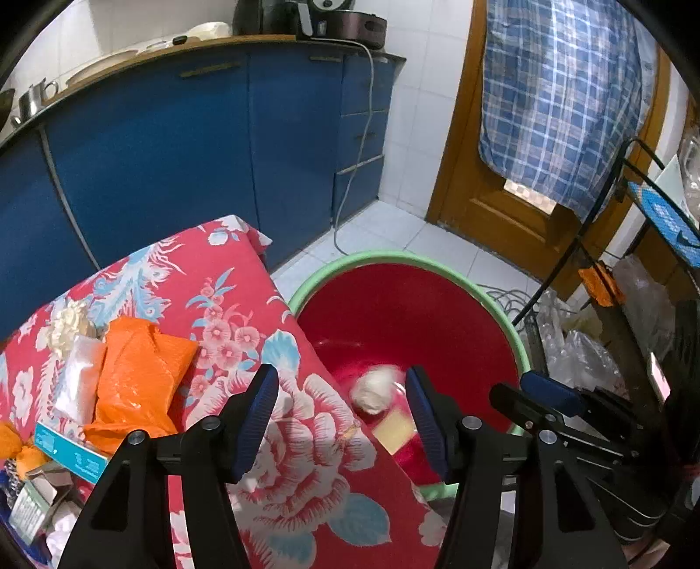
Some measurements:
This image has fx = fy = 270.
Query: From where the camera stands, is point (456,218) or point (429,266) closer?
Result: Should be point (429,266).
Query: How far back from the lens is point (303,271)?
Result: It's roughly 39.5 inches from the lens.
Query: From this vantage point, how far off is point (314,152)?
Result: 31.5 inches.
Query: Estimate the distance that separates point (461,475) and point (456,218).
Result: ~51.9 inches
Query: What's the distance from my viewpoint to point (461,475)?
Result: I'd estimate 2.4 inches.
